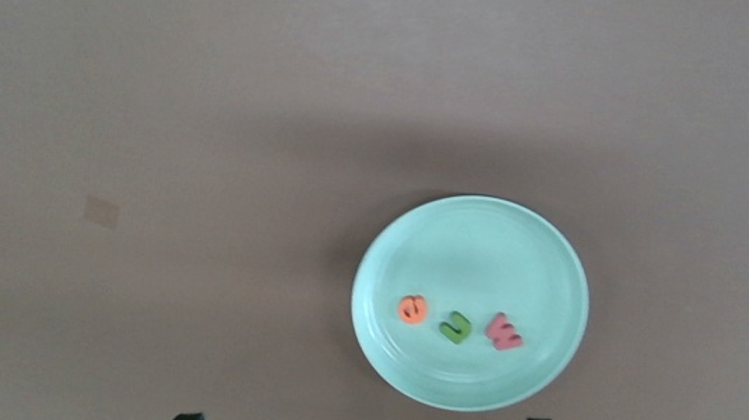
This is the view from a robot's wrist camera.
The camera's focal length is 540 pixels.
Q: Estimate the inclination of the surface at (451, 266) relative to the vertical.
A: 89 degrees
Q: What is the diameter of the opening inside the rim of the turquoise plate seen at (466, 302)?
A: 18.9 centimetres
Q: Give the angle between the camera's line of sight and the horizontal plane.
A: 75 degrees
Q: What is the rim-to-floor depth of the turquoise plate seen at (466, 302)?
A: 2.2 centimetres
